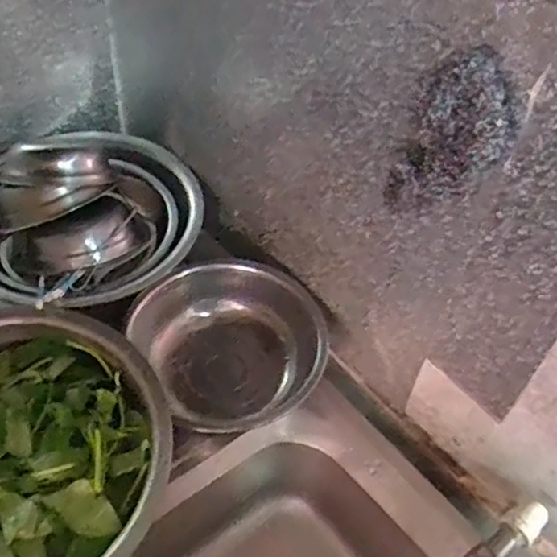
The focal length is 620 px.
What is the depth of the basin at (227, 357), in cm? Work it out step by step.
Opposite edges: (163, 387), (315, 300)
Actual span ≈ 21.6 cm
Apparent span = √((315 - 163)² + (387 - 300)²) = 175 px
Distance from the camera = focal length · actual span / apparent span = 620 · 21.6 / 175 = 76.5 cm
